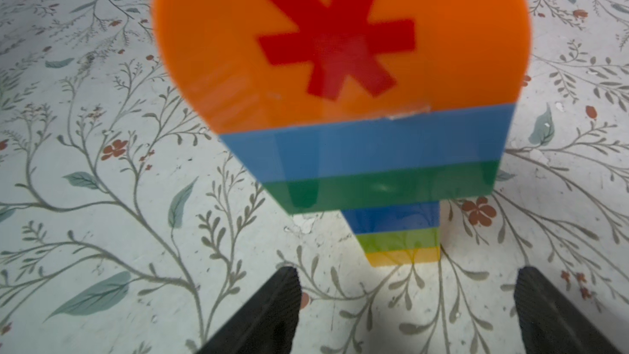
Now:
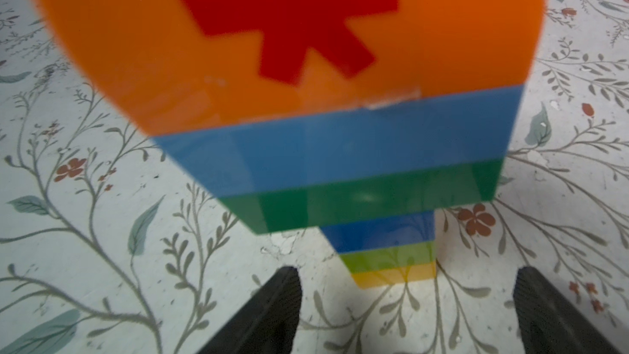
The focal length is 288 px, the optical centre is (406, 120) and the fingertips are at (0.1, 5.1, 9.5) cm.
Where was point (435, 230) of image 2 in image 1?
[440, 218]
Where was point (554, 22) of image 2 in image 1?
[565, 24]
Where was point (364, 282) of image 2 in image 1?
[375, 261]
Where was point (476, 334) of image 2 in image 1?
[474, 311]
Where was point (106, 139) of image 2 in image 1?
[144, 124]
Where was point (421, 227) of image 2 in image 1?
[428, 215]
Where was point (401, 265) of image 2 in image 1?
[409, 248]
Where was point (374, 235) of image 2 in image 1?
[386, 220]
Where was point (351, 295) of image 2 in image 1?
[364, 272]
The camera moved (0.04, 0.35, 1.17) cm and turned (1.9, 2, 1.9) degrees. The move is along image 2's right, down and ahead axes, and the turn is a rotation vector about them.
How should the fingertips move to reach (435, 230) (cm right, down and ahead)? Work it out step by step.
Match in image 1: (440, 218)
Lens distortion: small
With the camera's turn undone = (440, 218) rotated by (-1.9, -2, -1.9) degrees = (434, 227)
Disparity in y = 227 - 230 = -3 px, too small to triangulate
Depth ~ 13.1 cm
Right of the camera ~ 1.3 cm
Down from the camera ~ 4.7 cm
Offset = (right, down, depth) - fingertips = (1.3, 4.7, 13.1) - (0.1, 5.1, 9.5) = (1.2, -0.4, 3.6) cm
Would the fingertips close on that exact spot? no
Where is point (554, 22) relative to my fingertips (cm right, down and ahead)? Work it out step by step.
Match in image 1: (565, 24)
Lens distortion: small
With the camera's turn undone = (565, 24) rotated by (-1.9, -2, -1.9) degrees = (548, 31)
Disparity in y = 31 - 22 = 9 px, too small to triangulate
Depth ~ 22.6 cm
Right of the camera ~ 11.6 cm
Down from the camera ~ -7.2 cm
Offset = (right, down, depth) - fingertips = (11.6, -7.2, 22.6) - (0.1, 5.1, 9.5) = (11.5, -12.3, 13.1) cm
Would the fingertips close on that exact spot? no
